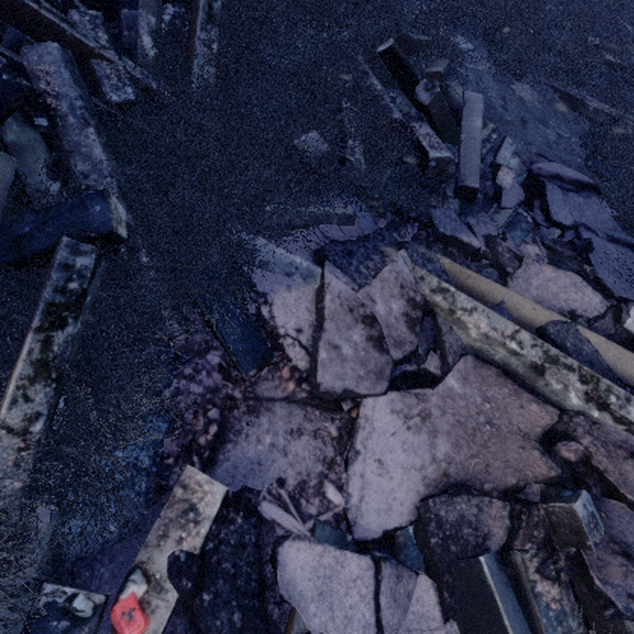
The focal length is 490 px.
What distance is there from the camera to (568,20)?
7.48 m

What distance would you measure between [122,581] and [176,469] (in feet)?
1.50

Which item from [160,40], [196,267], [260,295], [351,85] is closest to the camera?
[196,267]

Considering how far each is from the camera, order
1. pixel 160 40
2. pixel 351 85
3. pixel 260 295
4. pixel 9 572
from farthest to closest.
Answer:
pixel 351 85 → pixel 160 40 → pixel 260 295 → pixel 9 572

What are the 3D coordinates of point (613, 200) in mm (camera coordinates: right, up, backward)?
(3111, 1247, -5054)

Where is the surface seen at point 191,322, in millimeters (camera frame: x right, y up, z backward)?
(-658, -12, -2548)

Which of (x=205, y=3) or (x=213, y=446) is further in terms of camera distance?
(x=205, y=3)

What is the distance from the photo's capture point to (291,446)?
104 inches

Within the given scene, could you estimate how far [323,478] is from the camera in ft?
8.62

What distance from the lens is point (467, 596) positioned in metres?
2.40

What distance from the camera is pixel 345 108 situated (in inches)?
142

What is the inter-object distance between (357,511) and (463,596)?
571 millimetres

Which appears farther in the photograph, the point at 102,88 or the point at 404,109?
the point at 404,109

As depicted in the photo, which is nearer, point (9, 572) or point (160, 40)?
point (9, 572)

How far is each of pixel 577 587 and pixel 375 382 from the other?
4.34 feet

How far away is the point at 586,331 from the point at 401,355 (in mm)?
1368

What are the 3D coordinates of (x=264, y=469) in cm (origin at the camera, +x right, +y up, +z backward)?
(-26, -73, -252)

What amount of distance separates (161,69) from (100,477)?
2.66m

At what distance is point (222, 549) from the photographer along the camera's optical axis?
2.18m

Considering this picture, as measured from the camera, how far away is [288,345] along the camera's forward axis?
277 cm

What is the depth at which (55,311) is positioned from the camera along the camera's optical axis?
1908 millimetres

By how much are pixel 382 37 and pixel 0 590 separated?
189 inches

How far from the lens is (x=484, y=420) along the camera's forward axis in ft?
9.47
